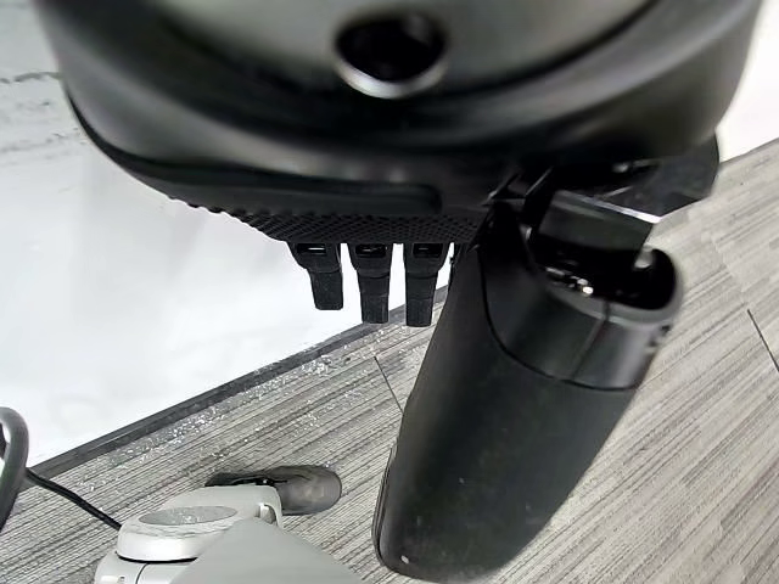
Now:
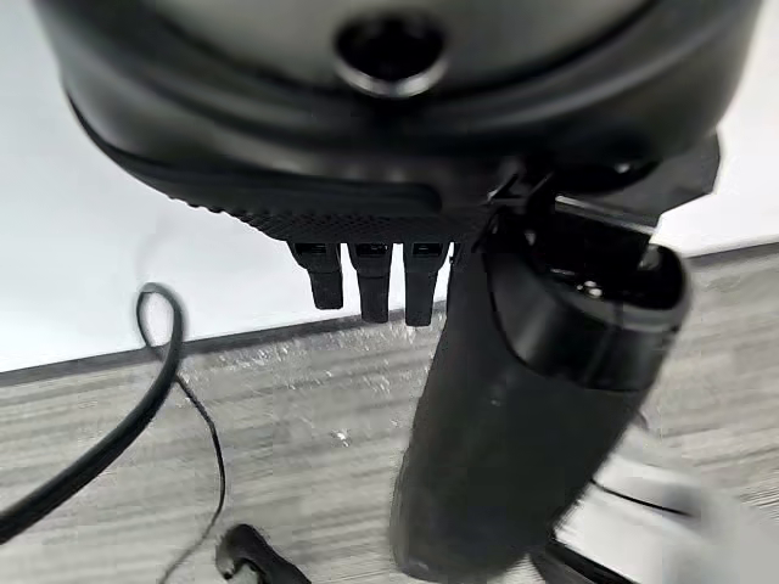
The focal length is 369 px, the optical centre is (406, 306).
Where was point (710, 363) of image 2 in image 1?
hidden
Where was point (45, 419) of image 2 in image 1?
out of view
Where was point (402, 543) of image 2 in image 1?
on the gripper
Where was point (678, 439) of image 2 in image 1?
hidden
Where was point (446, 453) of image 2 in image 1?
on the gripper
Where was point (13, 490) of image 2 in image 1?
out of view
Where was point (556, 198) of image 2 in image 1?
on the gripper
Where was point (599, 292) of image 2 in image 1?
on the gripper
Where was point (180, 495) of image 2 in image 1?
out of view
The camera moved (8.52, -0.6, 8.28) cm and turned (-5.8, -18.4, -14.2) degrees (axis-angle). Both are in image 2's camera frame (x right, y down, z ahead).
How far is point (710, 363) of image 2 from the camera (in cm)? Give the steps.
Same point in image 1: hidden, so can't triangulate
Depth ≈ 57.1 cm
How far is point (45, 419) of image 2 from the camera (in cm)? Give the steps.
Same point in image 1: out of view, so can't triangulate
Depth ≈ 58.9 cm
